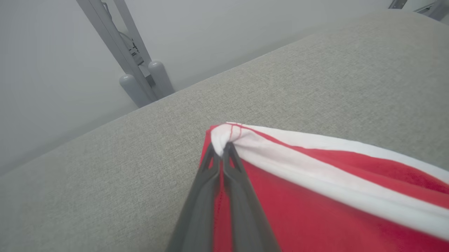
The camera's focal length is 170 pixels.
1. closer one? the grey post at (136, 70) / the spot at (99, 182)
spot at (99, 182)
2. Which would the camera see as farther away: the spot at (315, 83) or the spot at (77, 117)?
spot at (77, 117)
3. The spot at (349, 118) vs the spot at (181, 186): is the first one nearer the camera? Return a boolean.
false
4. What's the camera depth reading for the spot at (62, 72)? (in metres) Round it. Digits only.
0.35
